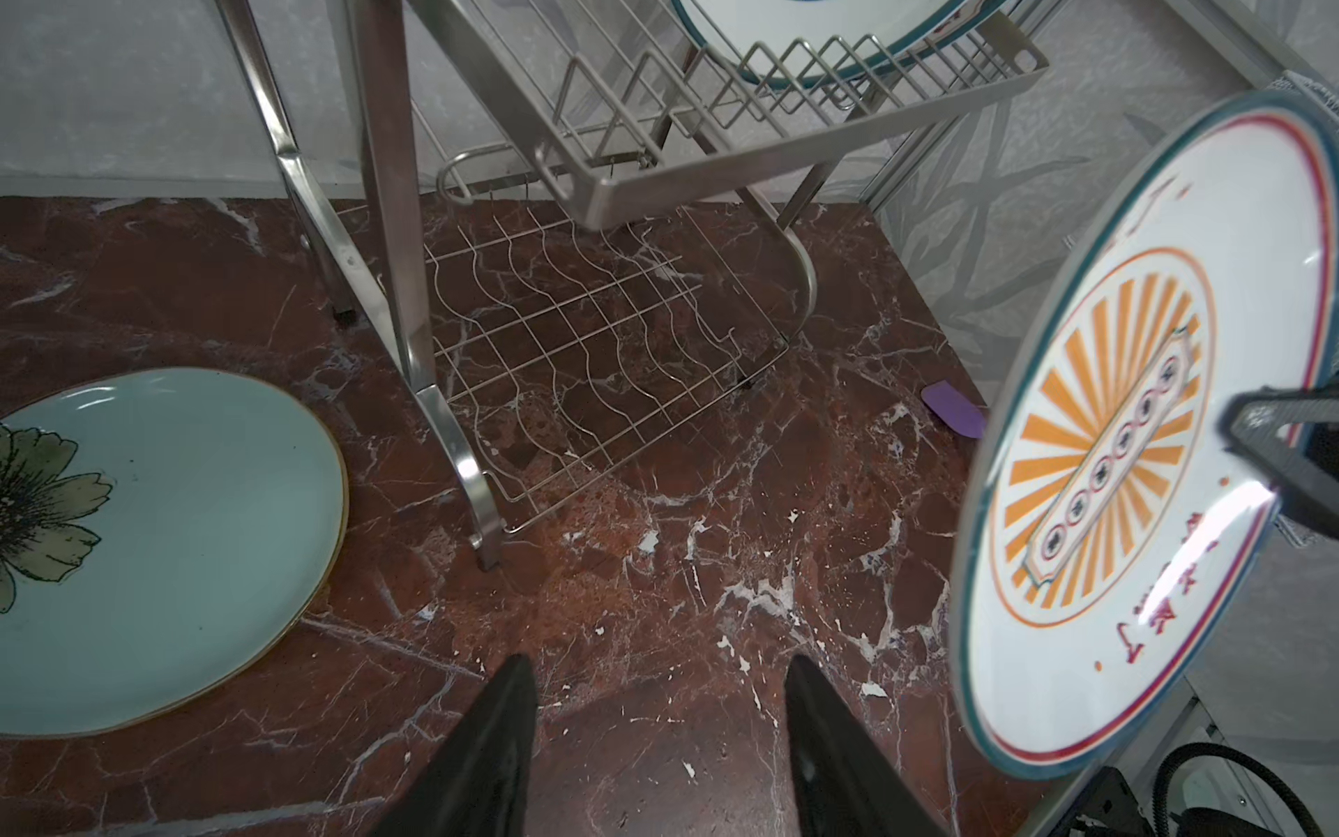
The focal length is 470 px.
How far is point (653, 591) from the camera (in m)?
0.394
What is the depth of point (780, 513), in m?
0.472
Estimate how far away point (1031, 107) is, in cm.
62.1
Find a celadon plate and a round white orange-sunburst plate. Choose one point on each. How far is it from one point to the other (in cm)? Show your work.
Celadon plate: pixel (174, 486), depth ≈ 30.1 cm
Round white orange-sunburst plate: pixel (1113, 510), depth ≈ 17.0 cm
Gap across the image ≈ 47.9 cm
Depth gap = 30.1 - 17.0 = 13.1 cm
Straight-line distance = √(gap across the image² + depth gap²) = √(47.9² + 13.1²) = 49.7 cm
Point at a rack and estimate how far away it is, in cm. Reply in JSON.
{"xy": [569, 321], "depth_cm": 47.3}
